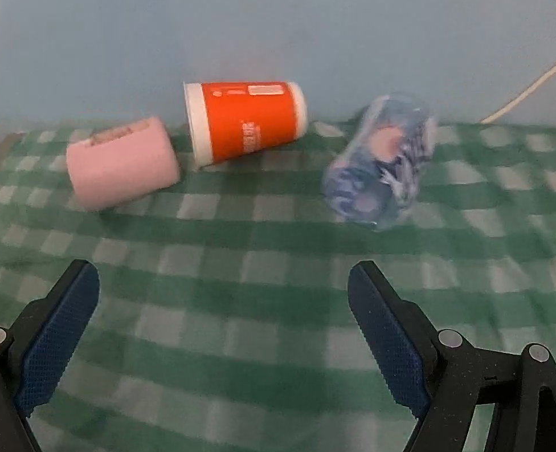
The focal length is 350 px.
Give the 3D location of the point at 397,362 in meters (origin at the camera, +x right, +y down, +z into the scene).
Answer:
(0.031, 0.035, 0.082)

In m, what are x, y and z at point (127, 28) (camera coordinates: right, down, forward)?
(-0.157, -0.209, 0.306)

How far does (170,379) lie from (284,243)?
0.137 m

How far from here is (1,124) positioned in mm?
449

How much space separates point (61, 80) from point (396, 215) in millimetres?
430

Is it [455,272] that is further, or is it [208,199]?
[208,199]

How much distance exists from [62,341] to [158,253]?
0.216m

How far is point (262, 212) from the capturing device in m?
0.307

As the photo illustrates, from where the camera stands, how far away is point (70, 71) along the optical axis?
357 mm

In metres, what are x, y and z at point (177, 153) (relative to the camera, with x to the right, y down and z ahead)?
(-0.110, -0.078, 0.367)

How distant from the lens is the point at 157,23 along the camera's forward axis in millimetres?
300

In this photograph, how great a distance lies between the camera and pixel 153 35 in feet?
1.025

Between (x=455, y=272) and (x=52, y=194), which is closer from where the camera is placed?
(x=455, y=272)

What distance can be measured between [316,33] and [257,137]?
11.7cm

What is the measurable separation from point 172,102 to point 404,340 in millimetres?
383

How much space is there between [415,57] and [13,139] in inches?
22.97

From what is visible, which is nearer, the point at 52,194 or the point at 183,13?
the point at 183,13

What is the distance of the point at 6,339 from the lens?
0.205ft

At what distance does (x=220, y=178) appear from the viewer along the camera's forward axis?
33.8 cm

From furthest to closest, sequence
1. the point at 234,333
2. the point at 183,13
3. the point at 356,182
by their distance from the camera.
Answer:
the point at 183,13, the point at 356,182, the point at 234,333

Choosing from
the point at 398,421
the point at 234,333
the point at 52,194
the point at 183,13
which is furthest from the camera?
the point at 52,194

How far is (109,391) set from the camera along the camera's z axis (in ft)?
0.707

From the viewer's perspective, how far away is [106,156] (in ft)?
0.909
